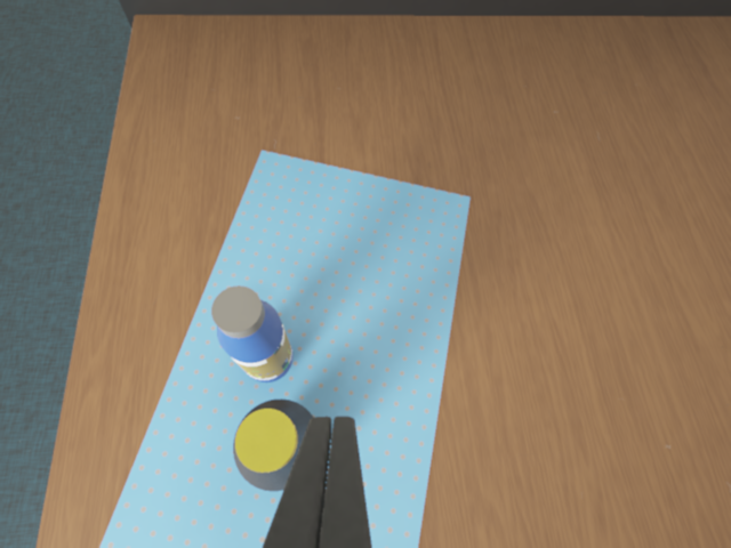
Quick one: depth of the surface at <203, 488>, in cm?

34.2 cm

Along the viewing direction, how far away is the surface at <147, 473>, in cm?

34.4 cm

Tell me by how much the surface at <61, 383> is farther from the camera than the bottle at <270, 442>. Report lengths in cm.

81.2 cm

